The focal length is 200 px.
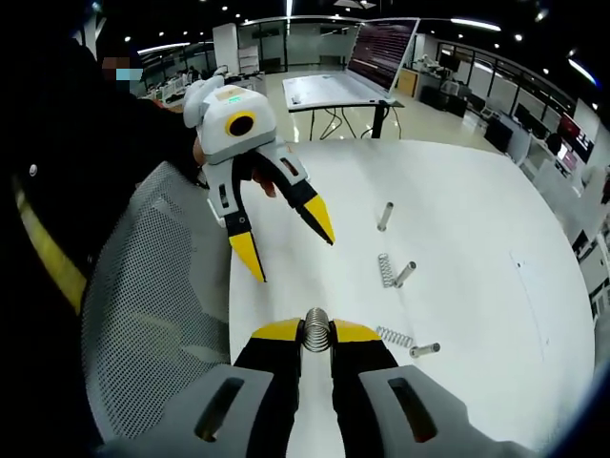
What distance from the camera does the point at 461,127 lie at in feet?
9.169

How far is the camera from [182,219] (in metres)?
0.249

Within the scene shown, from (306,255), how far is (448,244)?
26.2cm

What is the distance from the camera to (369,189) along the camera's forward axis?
0.401m

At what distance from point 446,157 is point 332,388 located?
66.4 centimetres

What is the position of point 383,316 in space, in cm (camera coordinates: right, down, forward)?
(9.7, 11.3, 24.9)

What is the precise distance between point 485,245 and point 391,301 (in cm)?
26.5

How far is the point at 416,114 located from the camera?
2.829m

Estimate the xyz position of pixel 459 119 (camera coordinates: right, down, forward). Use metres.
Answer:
(3.340, -2.589, 3.129)

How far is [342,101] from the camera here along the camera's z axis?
0.389m

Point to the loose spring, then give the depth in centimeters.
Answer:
(386, 270), 28.9 centimeters

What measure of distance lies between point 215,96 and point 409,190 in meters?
0.402

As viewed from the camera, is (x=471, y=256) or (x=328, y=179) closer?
(x=471, y=256)

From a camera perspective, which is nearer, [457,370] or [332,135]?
[457,370]

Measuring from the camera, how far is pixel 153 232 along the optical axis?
0.200 m

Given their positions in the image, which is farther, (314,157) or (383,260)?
(314,157)

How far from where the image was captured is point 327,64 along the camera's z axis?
4.122 m

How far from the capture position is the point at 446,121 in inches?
112.26
